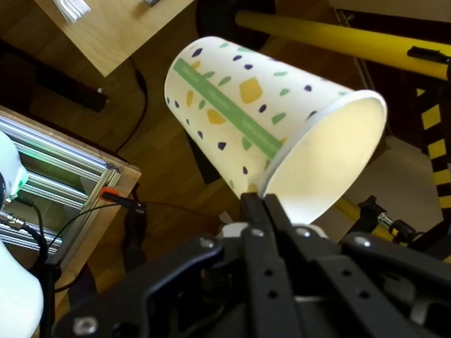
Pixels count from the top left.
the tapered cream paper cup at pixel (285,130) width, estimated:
2.7 inches
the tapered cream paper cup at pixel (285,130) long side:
5.0 inches
